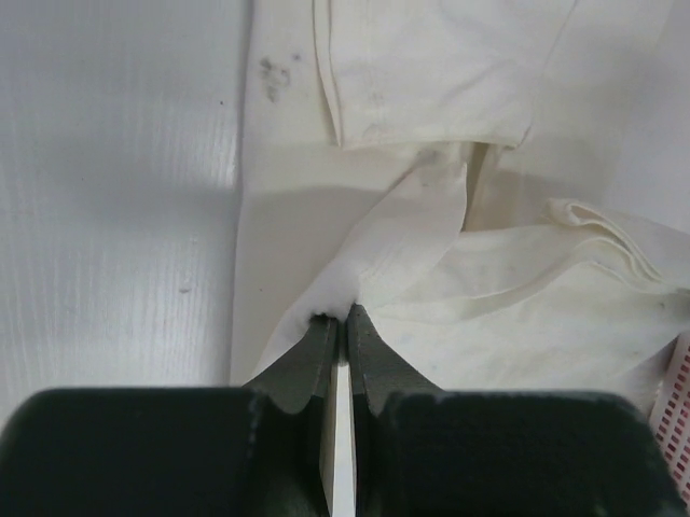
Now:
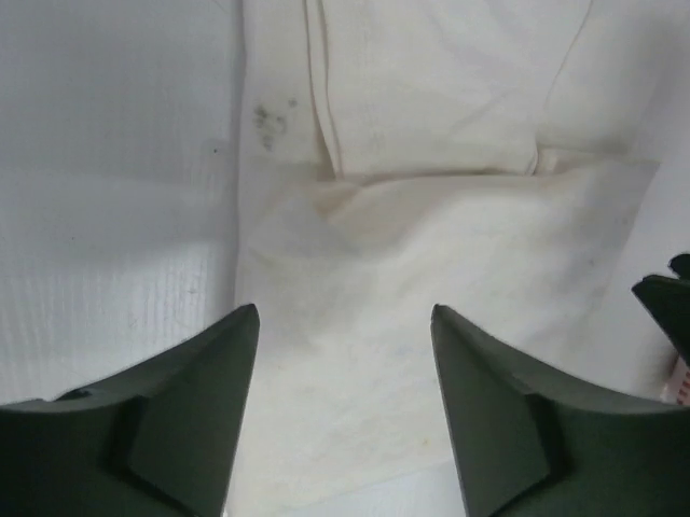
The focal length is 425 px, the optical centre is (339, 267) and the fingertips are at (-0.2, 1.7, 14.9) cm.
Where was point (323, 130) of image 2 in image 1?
[326, 86]
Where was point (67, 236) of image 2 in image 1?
[78, 177]
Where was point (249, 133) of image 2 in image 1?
[254, 83]
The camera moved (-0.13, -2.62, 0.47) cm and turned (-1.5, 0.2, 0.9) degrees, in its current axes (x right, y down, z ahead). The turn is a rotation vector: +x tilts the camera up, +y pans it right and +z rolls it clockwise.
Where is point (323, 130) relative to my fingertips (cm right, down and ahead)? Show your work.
Same point in image 1: (326, 86)
Lens distortion: small
With the camera's turn undone = (326, 86) rotated by (1.5, -0.2, -0.9) degrees = (321, 73)
Disparity in y = 73 - 130 = -57 px
Pixels from centre = 73 - 267 = -194 px
Depth = (focal length * move down - pixels from centre * move ahead) / disparity = (425 * (-2.62) - (-194) * 0.47) / (-57) = (-1113.5 - (-91.18)) / (-57) = -1022.32 / (-57) = 17.9 cm
Right of the camera = (x - centre x) * depth / focal length = (323 - 339) * 17.9 / 425 = -0.7 cm
Down from the camera = (y - centre y) * depth / focal length = (130 - 267) * 17.9 / 425 = -5.8 cm
From the fingertips = (right, down, depth) - fingertips = (-0.7, -5.8, 17.9) - (-0.2, 1.7, 14.9) = (-0.5, -7.5, 3.0) cm
Is that point where the fingertips would close? no
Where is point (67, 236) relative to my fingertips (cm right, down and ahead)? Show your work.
Same point in image 1: (78, 177)
Lens distortion: small
With the camera's turn undone = (78, 177) rotated by (1.5, -0.2, -0.9) degrees = (73, 169)
Disparity in y = 169 - 236 = -67 px
Pixels from centre = 169 - 267 = -98 px
Depth = (focal length * move down - pixels from centre * move ahead) / disparity = (425 * (-2.62) - (-98) * 0.47) / (-67) = (-1113.5 - (-46.06)) / (-67) = -1067.44 / (-67) = 15.9 cm
Right of the camera = (x - centre x) * depth / focal length = (67 - 339) * 15.9 / 425 = -10.2 cm
Down from the camera = (y - centre y) * depth / focal length = (236 - 267) * 15.9 / 425 = -1.2 cm
From the fingertips = (right, down, depth) - fingertips = (-10.2, -1.2, 15.9) - (-0.2, 1.7, 14.9) = (-10.0, -2.9, 1.0) cm
Is that point where the fingertips would close? no
